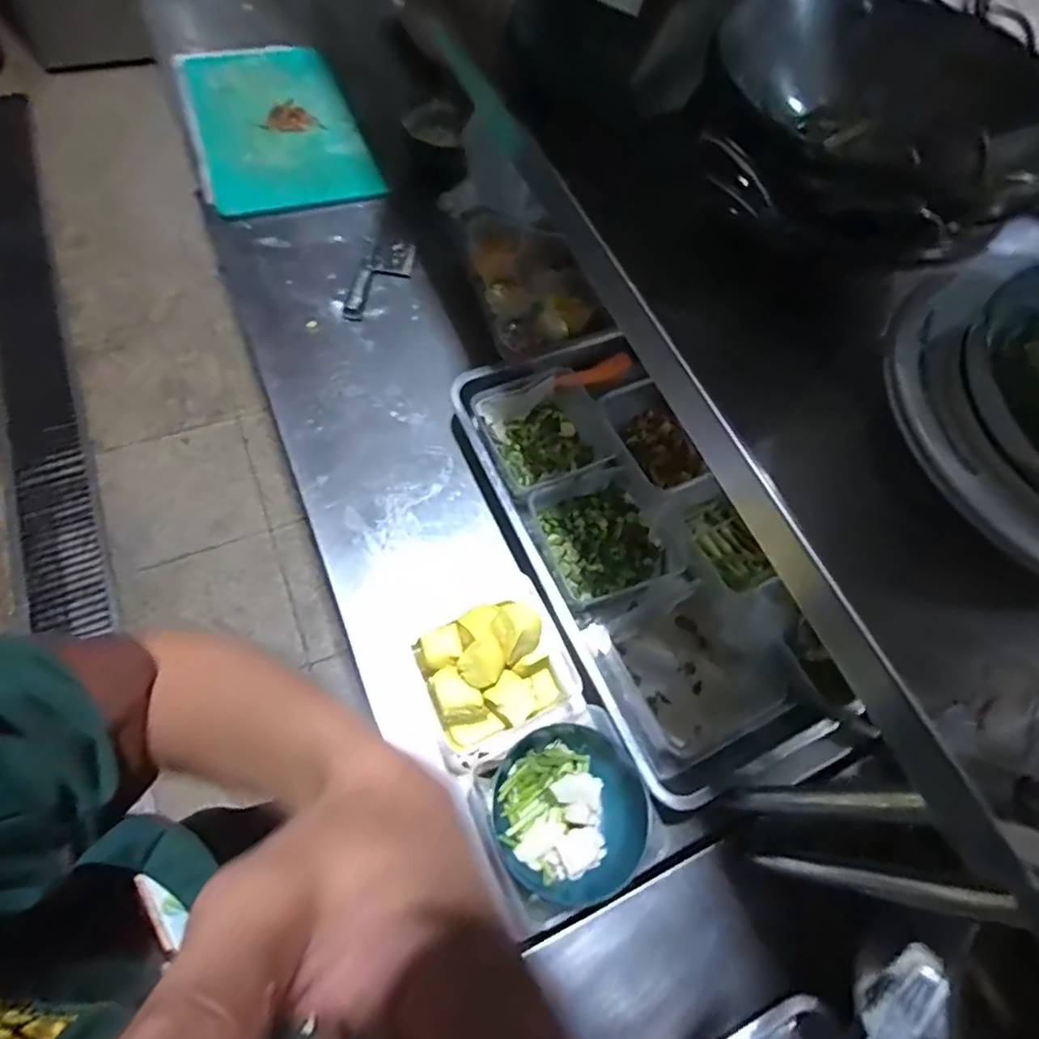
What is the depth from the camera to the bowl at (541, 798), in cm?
59.0
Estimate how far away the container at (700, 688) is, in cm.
69.7
